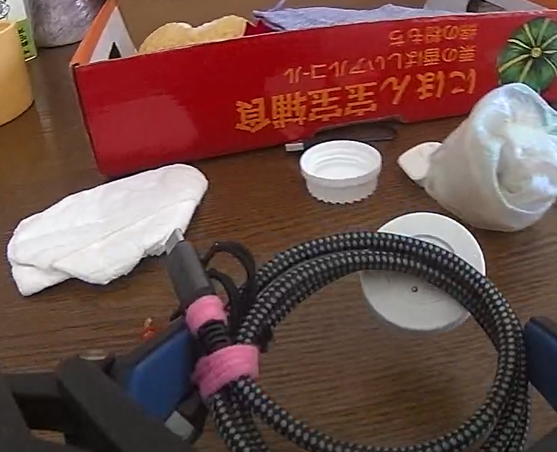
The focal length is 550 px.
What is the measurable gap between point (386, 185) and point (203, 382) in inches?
7.10

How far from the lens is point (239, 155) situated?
330 mm

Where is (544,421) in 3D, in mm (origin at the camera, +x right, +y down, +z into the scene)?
(82, 64, 152)

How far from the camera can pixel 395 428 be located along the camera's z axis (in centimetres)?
16.8

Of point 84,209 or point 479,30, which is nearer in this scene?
point 84,209

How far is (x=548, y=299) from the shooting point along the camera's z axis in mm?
203

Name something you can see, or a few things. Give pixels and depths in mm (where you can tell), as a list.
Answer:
- folded white cloth [104, 228]: 257 mm
- white jar lid [341, 169]: 274 mm
- white round disc [411, 304]: 156 mm
- red cardboard box [325, 81]: 309 mm
- coiled braided cable [369, 338]

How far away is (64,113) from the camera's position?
16.86 inches

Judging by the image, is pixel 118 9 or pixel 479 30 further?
pixel 118 9

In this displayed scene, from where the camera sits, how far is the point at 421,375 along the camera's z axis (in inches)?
7.23

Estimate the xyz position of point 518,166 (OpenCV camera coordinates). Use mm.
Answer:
(97, -24, 208)

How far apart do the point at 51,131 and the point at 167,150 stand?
14.7 centimetres

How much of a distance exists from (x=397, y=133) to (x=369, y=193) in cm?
6.6

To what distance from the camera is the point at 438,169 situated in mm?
239

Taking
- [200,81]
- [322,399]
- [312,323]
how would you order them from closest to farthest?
1. [322,399]
2. [312,323]
3. [200,81]

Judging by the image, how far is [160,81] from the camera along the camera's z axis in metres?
0.288

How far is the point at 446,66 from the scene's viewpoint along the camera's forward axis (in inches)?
12.50

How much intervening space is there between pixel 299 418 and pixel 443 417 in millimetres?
48
